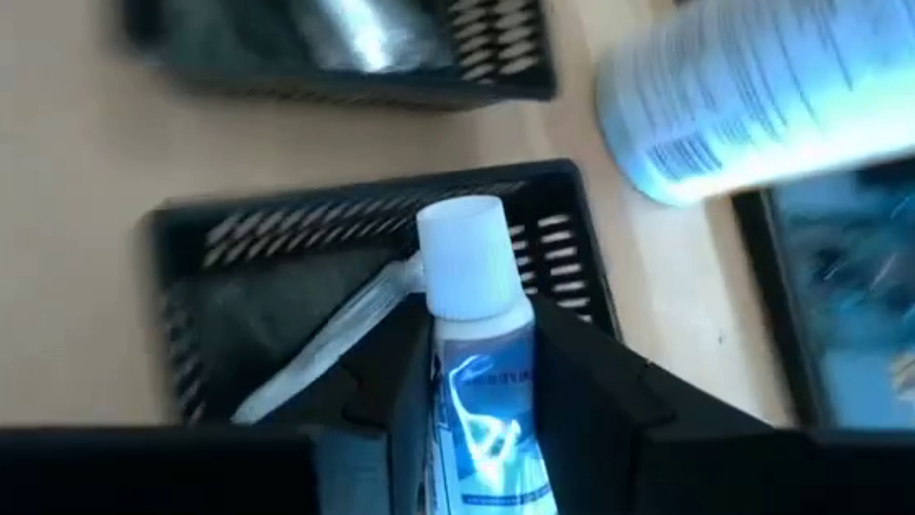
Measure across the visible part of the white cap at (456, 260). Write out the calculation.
Physical size: about 1.5 cm
Edge pixels: (424, 267), (513, 249)
Apparent size = sqrt((513 - 424)^2 + (267 - 249)^2) = 91 px
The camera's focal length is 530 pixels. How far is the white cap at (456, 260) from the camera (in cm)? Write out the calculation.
Depth = focal length * physical size / apparent size = 530 * 1.5 / 91 = 8.7 cm
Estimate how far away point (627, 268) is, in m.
0.290
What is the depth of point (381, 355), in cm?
7.6
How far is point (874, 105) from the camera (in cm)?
20.2
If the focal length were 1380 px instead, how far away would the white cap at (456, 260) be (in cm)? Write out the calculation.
Depth = focal length * physical size / apparent size = 1380 * 1.5 / 91 = 22.7 cm
